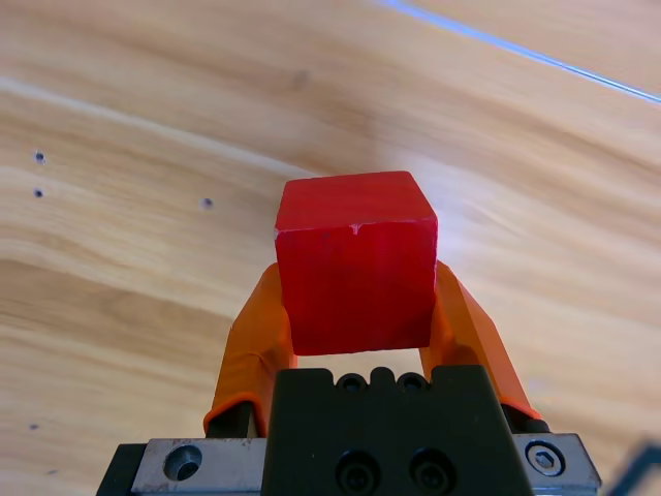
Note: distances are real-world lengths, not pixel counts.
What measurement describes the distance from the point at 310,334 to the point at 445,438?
0.058 metres

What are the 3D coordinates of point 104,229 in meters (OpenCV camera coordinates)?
(-0.099, -0.009, 0.177)

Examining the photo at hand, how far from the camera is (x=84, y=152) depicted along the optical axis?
16.4cm

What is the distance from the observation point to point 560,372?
20.7 cm

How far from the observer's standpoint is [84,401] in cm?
21.5

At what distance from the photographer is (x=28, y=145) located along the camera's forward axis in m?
0.163

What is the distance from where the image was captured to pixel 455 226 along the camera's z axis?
0.177 m

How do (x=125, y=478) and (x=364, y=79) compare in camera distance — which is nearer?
(x=125, y=478)

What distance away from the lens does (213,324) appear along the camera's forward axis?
0.196m

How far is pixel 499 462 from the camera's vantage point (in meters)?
0.064

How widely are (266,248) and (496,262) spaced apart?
103 mm

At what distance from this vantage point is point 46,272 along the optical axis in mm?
185

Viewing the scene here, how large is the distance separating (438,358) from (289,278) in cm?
4.6

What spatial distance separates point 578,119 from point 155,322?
206 millimetres

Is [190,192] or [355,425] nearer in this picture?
[355,425]

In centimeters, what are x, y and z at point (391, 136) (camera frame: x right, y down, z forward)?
(2.5, -4.6, 16.2)

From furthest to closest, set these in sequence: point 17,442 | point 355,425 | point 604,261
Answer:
point 17,442 > point 604,261 > point 355,425

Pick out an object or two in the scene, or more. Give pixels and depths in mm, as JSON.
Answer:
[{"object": "red cube", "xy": [355, 265], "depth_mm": 110}]
